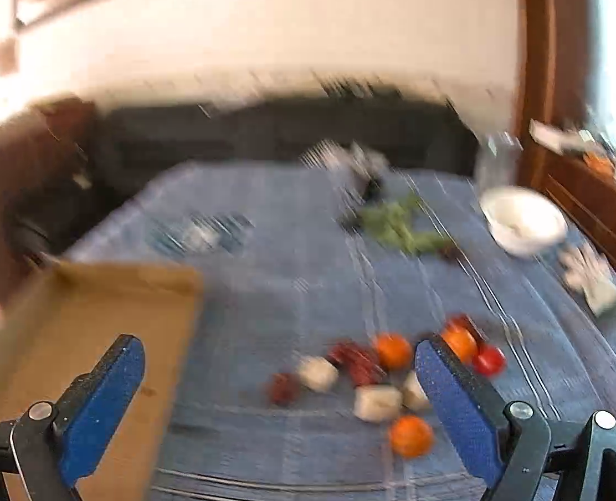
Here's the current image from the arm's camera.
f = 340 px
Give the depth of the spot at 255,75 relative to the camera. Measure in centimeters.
147.9 cm.
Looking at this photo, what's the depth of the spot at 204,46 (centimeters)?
141.4 cm.
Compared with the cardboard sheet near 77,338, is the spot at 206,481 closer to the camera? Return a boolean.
True
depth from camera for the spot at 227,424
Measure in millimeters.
236 mm.
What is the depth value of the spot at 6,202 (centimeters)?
104.6 cm.
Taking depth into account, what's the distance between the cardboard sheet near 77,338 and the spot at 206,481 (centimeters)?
20.4 cm.
